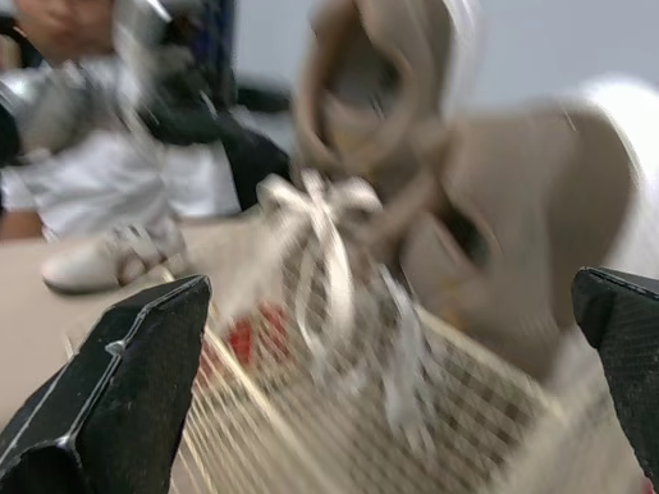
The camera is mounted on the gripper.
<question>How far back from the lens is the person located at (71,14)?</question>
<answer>About 0.851 m from the camera.</answer>
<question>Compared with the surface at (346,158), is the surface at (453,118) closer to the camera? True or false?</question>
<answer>true</answer>
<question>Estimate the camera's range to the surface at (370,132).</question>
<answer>It's 0.253 m away.</answer>
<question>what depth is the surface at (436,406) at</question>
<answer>0.223 m.</answer>
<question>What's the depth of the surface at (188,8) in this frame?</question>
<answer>I'd say 0.294 m.</answer>
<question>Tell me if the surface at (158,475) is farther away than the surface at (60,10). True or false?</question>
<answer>false</answer>
